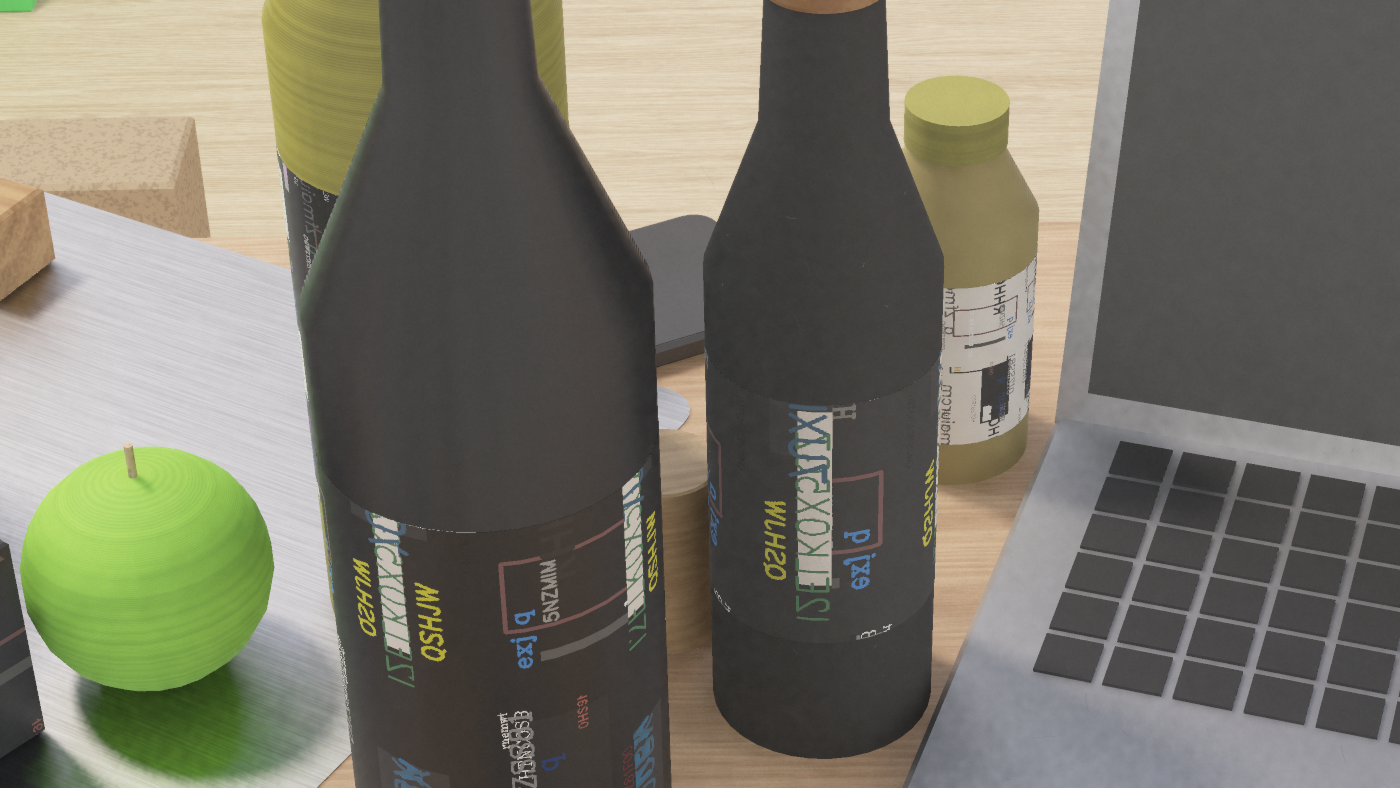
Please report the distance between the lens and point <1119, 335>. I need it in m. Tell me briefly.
The camera is separated from point <1119, 335> by 0.87 meters.
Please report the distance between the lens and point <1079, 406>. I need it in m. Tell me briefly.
The camera is separated from point <1079, 406> by 0.88 meters.
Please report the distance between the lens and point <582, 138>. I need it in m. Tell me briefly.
The camera is separated from point <582, 138> by 2.73 meters.
